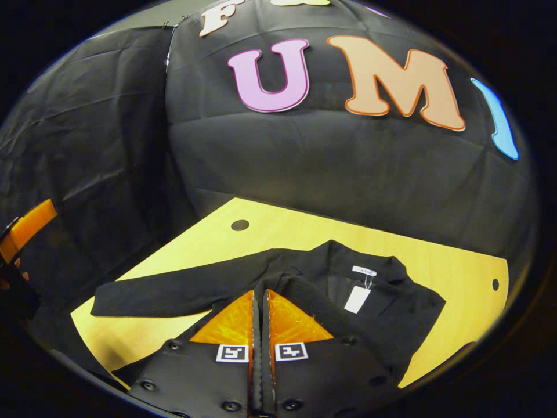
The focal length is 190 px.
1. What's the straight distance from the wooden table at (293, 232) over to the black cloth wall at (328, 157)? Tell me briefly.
The distance is about 0.270 m.
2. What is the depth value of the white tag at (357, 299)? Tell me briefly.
It's about 0.292 m away.
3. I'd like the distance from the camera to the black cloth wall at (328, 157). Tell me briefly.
The camera is 0.537 m from the black cloth wall at (328, 157).
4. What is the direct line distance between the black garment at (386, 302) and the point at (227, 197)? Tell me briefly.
My estimate is 0.746 m.
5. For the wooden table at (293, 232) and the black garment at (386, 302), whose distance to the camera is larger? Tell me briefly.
The wooden table is the more distant one.
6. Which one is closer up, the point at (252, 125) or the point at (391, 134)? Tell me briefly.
It's the point at (391, 134).
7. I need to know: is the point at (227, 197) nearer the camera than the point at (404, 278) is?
no
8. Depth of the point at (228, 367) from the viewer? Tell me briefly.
0.045 m.
